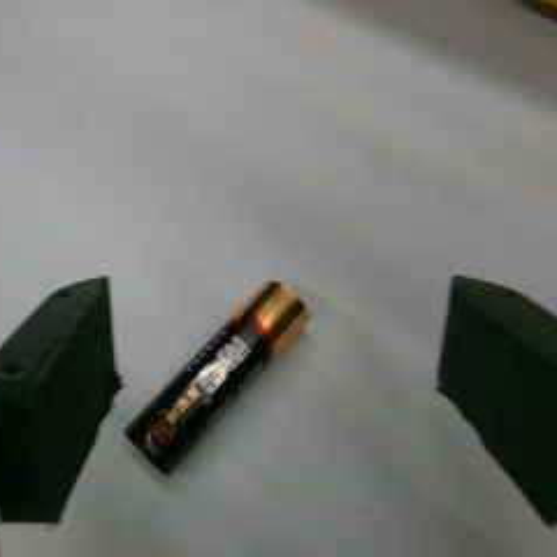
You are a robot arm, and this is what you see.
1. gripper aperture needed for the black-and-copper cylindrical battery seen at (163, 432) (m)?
Somewhere near 0.013 m.
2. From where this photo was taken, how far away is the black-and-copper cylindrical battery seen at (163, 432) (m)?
It's about 0.109 m away.
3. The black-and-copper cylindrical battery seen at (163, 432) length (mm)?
Approximately 49 mm.
